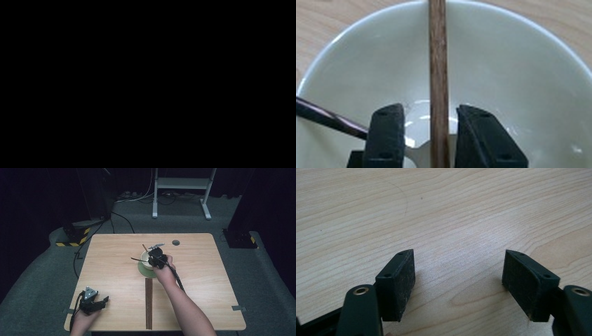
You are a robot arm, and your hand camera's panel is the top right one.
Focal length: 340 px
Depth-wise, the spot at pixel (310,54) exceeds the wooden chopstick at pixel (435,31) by 9.0 cm.
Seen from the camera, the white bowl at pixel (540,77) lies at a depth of 15.7 cm.
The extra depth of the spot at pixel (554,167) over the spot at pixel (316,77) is 2.6 cm.
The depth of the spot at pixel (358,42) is 14.3 cm.
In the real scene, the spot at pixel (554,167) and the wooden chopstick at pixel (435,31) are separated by 8.4 cm, point to point.
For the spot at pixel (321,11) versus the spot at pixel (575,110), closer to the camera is the spot at pixel (575,110).
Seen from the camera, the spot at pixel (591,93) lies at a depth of 14.0 cm.
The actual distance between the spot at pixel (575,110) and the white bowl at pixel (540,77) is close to 2.1 cm.
